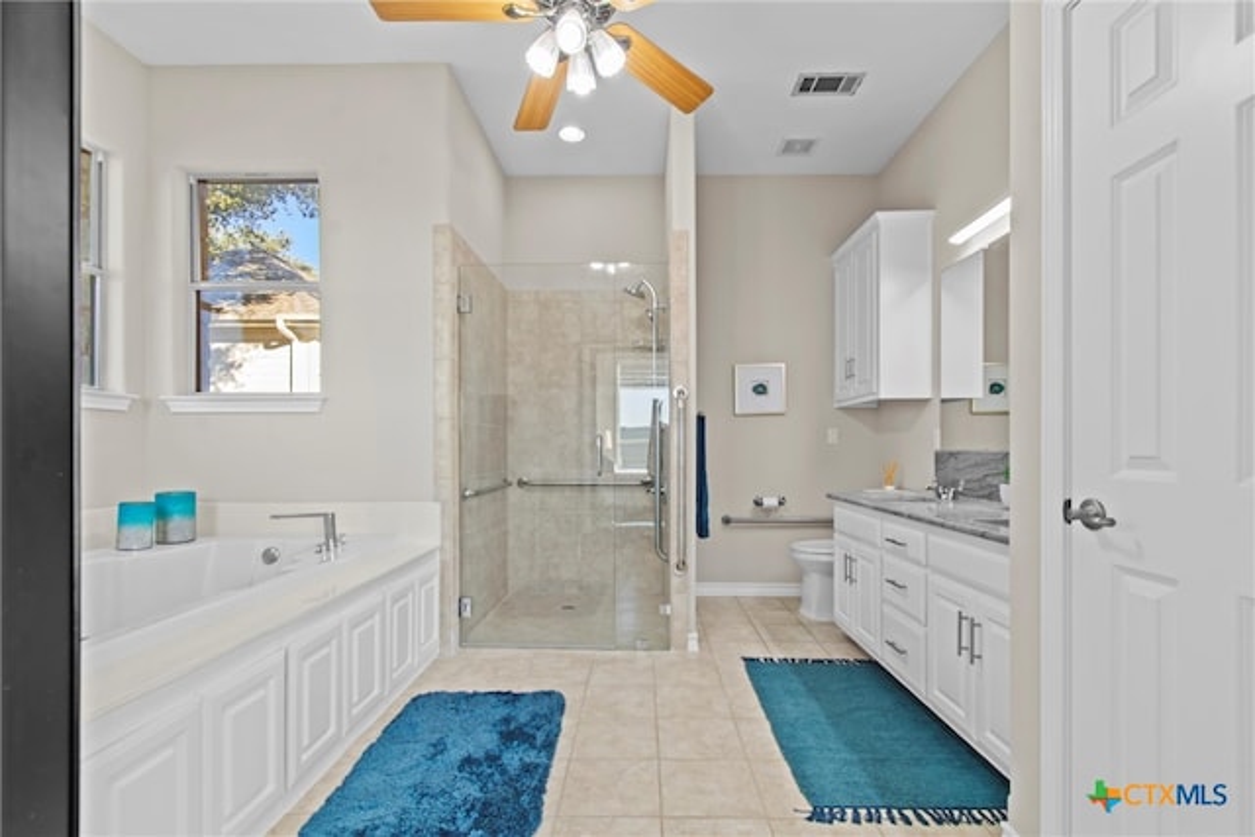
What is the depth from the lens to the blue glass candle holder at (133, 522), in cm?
270.2
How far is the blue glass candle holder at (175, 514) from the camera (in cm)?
289.5
